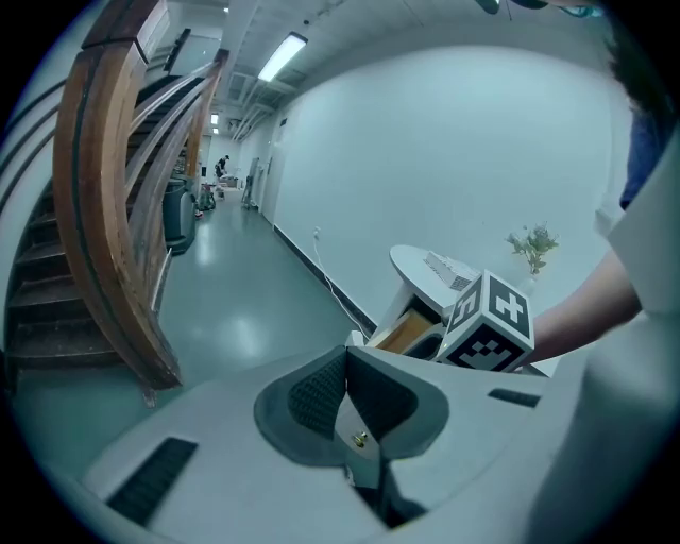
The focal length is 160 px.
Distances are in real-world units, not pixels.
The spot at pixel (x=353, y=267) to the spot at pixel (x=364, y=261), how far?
12 centimeters
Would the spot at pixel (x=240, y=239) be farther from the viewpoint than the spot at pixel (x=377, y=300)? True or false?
True
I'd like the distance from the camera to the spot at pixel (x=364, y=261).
113 centimeters
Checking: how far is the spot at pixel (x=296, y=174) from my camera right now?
176 centimeters
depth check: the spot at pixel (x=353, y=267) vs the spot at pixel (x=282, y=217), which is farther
The spot at pixel (x=282, y=217)
